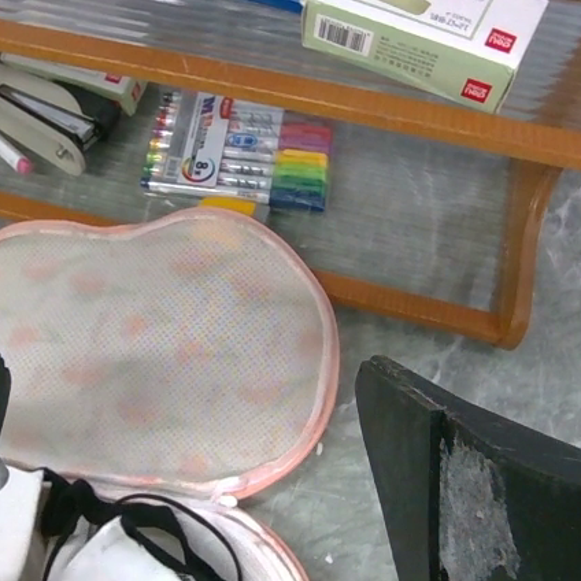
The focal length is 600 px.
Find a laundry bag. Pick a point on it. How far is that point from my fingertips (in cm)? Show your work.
Where the fingertips would meet: at (180, 370), depth ~ 14.9 cm
Laundry bag: at (158, 322), depth ~ 40.9 cm
Forward = object depth - fingertip depth = 40.9 - 14.9 = 26.0 cm
Right of the fingertips ~ -2.6 cm
Down from the fingertips ~ 0.0 cm
Total distance = sqrt(forward**2 + right**2 + down**2) = sqrt(26.0**2 + (-2.6)**2 + 0.0**2) = 26.1 cm
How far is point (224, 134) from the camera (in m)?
0.469
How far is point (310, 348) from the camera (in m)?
0.390
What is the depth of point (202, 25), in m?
0.354
